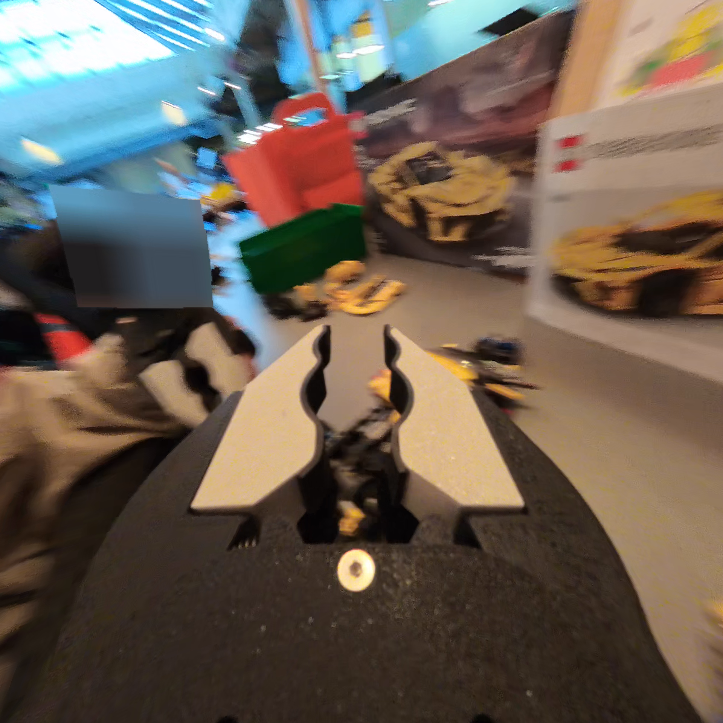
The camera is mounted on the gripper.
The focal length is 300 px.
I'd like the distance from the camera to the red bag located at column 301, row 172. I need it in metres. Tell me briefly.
Roughly 0.754m from the viewpoint.
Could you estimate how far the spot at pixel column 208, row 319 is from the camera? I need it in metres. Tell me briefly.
About 0.253m.
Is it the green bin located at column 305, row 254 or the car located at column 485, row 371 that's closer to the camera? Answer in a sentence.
The car is nearer.
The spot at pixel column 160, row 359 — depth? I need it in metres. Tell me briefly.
Roughly 0.248m.
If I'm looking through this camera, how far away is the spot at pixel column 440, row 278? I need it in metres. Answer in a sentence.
The depth is 0.513m.
